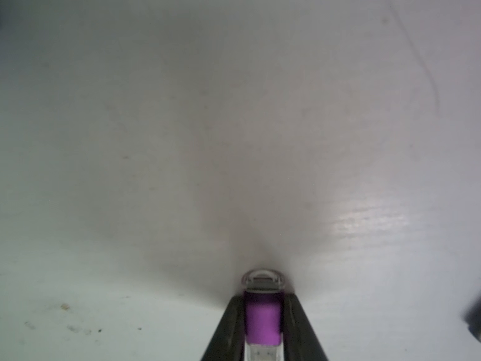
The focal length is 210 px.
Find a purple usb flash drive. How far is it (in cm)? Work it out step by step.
Location: (262, 281)
Opposite edges: (245, 316), (281, 318)
Span in pixels = sqrt((281 - 245)^2 + (318 - 316)^2) = 36 px
Real span: about 1.4 cm
Depth = focal length * real span / span in pixels = 210 * 1.4 / 36 = 8.2 cm
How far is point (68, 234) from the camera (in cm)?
7.5
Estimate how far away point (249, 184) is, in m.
0.065
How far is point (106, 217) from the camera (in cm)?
7.2
